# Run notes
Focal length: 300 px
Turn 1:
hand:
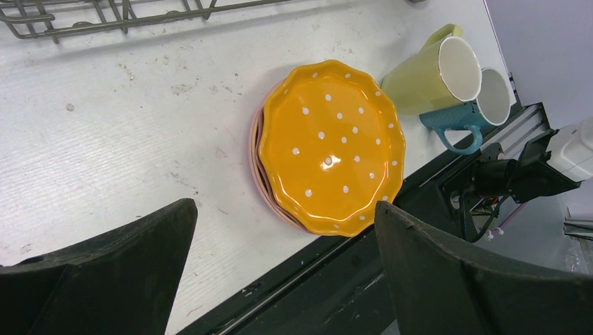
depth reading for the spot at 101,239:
92 mm
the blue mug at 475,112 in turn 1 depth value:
399 mm
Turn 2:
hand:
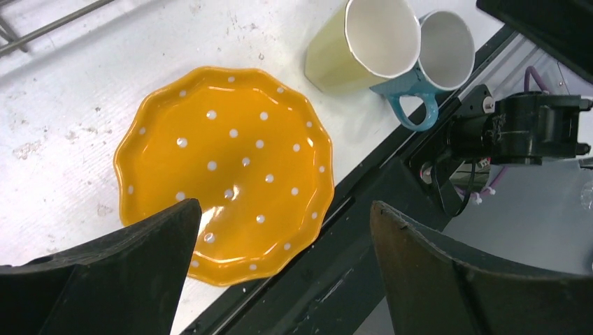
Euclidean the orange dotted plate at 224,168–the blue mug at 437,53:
254 mm
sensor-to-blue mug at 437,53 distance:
323 mm
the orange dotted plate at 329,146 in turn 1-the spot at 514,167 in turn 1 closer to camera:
The orange dotted plate at 329,146 in turn 1
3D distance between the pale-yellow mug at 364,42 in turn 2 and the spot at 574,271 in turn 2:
659 mm
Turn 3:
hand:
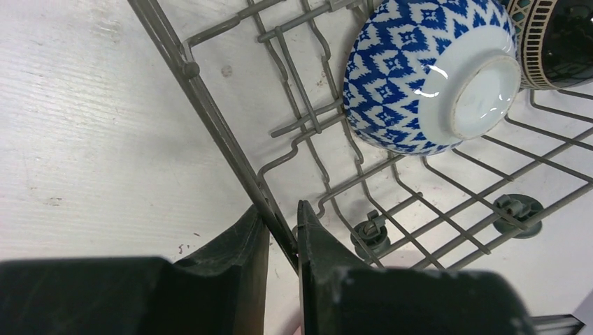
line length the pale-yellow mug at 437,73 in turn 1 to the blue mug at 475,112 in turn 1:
96 mm
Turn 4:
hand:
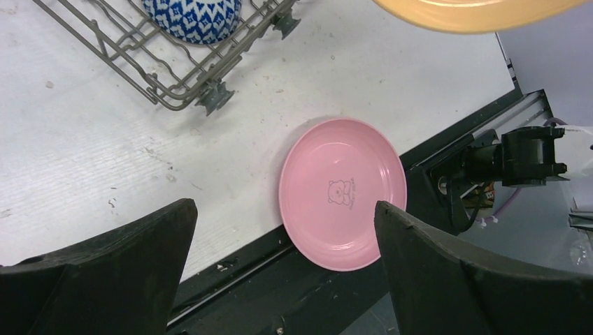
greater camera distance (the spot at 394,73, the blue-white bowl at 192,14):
The spot at 394,73
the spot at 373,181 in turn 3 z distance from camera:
254 mm
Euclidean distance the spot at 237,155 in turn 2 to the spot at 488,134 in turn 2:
316 mm
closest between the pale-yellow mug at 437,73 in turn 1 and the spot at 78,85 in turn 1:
The spot at 78,85 in turn 1
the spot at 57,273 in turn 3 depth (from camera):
33 mm
